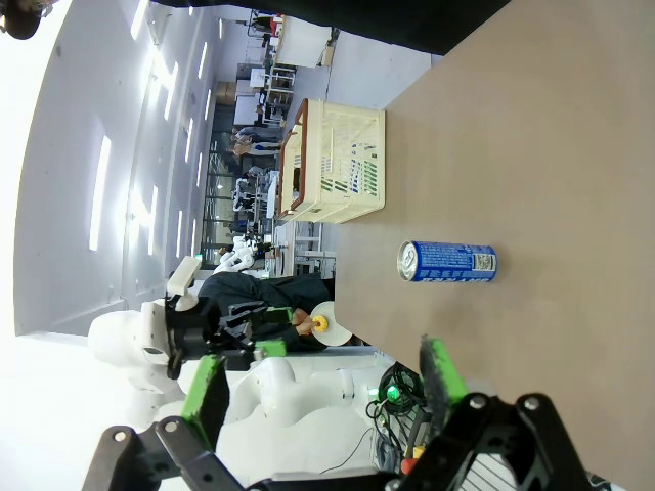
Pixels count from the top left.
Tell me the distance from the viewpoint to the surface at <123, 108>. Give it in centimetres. From where the picture was taken, the surface at <123, 108> is about 301.2 centimetres away.
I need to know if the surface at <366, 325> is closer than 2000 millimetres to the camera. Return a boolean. True
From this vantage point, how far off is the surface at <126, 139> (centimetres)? From where the picture was taken, the surface at <126, 139> is about 318.2 centimetres away.
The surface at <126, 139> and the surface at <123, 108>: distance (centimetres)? A straight line from the surface at <126, 139> to the surface at <123, 108> would be 31.8 centimetres long.
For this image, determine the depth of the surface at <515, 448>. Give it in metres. The estimated depth of the surface at <515, 448> from the camera is 0.090 metres.
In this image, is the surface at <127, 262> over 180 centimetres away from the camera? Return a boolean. True
